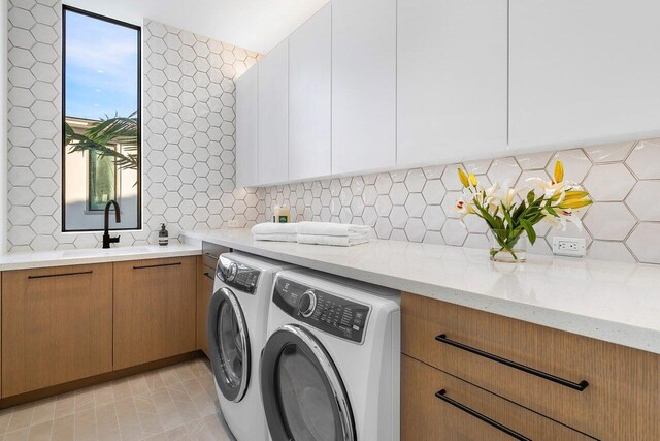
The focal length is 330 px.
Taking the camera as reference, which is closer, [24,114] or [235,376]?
[235,376]

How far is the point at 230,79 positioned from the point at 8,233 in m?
2.09

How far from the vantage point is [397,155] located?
1580 mm

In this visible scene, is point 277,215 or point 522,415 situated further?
point 277,215

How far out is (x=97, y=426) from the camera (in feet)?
5.71

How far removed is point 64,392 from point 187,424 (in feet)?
3.05

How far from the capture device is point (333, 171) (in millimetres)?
1961

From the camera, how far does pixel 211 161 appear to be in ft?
10.1

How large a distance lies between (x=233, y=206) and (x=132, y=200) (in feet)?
2.75

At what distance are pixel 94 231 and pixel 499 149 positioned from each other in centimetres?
277

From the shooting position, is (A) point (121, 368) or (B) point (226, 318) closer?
(B) point (226, 318)

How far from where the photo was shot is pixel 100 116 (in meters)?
2.64

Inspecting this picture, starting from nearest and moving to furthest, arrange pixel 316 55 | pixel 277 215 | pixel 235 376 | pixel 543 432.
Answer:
pixel 543 432
pixel 235 376
pixel 316 55
pixel 277 215

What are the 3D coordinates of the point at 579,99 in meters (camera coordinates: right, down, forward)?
(0.75, -0.37, 1.01)

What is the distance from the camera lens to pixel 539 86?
1.09m

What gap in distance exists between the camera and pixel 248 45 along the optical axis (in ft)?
10.3

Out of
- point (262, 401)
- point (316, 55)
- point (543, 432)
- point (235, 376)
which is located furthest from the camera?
point (316, 55)

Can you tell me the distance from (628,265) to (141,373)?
272cm

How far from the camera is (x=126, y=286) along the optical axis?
2.18 meters

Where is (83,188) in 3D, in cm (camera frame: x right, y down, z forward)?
(-189, -24, 255)

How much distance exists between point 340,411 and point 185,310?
1.82 meters

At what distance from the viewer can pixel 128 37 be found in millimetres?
2773

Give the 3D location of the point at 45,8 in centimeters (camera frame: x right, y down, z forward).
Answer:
(-200, -149, 235)
